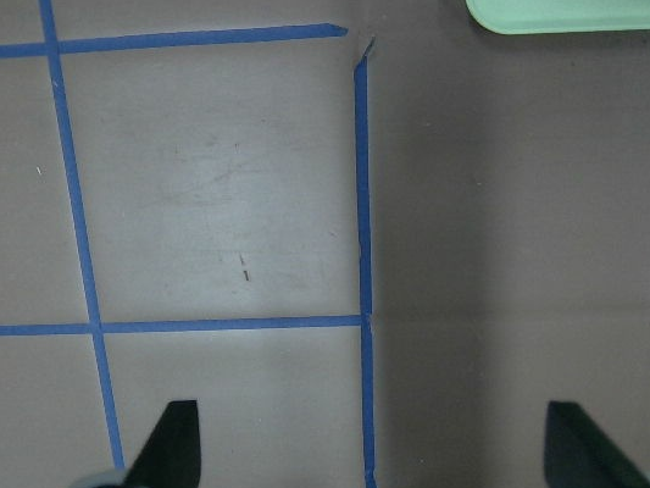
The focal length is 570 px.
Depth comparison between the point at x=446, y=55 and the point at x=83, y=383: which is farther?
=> It's the point at x=83, y=383.
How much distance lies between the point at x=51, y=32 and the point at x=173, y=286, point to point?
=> Somewhere around 22.5 cm.
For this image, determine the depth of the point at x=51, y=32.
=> 43.5 cm.
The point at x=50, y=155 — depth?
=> Its depth is about 46.1 cm.
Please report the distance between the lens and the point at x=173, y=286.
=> Its depth is about 48.8 cm.
